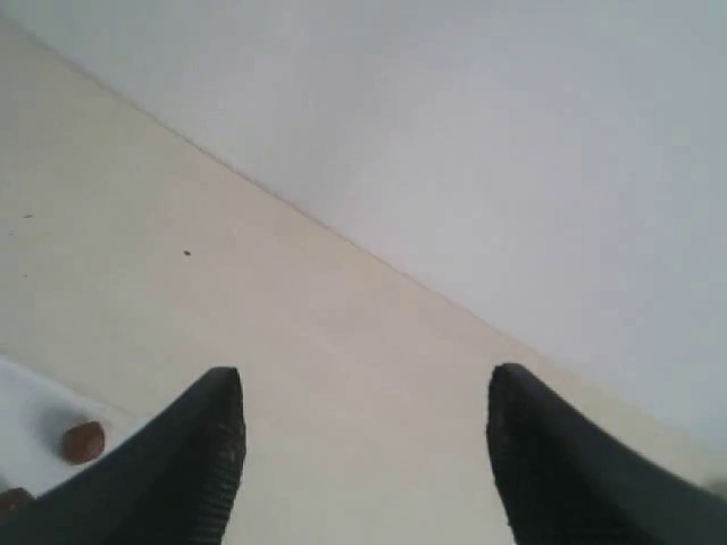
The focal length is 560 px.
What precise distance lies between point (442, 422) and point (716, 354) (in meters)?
0.266

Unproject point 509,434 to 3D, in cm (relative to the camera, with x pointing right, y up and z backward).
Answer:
(2.8, -3.4, -10.5)

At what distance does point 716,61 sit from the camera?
332 millimetres

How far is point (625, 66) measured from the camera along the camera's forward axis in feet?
1.156

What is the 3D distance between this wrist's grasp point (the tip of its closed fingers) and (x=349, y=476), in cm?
34.9

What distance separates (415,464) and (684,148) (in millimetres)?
314

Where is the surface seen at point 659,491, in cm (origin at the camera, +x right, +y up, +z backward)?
(3.7, -3.0, -7.1)

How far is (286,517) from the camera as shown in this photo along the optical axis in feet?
1.322

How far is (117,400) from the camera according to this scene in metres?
0.400

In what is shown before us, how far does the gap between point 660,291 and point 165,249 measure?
0.430 meters

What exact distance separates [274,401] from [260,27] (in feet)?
0.941

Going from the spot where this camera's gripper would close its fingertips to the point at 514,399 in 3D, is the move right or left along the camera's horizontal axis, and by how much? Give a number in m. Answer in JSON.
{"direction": "right", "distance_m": 0.026}

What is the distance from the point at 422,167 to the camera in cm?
46.8

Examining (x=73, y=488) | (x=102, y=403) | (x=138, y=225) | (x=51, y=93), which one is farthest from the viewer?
(x=51, y=93)

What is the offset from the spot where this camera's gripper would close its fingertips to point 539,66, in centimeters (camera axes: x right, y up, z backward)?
(11.6, 15.5, -25.2)

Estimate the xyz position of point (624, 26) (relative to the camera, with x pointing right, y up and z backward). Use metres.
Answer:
(0.156, 0.133, -0.335)

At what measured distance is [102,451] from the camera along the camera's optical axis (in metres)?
0.374

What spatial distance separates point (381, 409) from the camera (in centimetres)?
48.3

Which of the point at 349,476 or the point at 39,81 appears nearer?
the point at 349,476

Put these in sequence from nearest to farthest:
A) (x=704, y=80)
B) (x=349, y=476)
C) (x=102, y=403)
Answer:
(x=704, y=80) < (x=102, y=403) < (x=349, y=476)

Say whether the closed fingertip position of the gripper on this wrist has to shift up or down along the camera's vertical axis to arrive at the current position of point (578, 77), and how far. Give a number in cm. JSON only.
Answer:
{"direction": "up", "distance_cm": 14.6}

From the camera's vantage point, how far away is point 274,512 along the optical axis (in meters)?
0.401

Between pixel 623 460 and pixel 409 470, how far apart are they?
0.412 m

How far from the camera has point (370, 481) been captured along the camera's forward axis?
444 mm

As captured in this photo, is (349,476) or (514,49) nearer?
(514,49)

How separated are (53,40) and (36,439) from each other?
0.347 meters

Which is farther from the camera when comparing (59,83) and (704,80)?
(59,83)
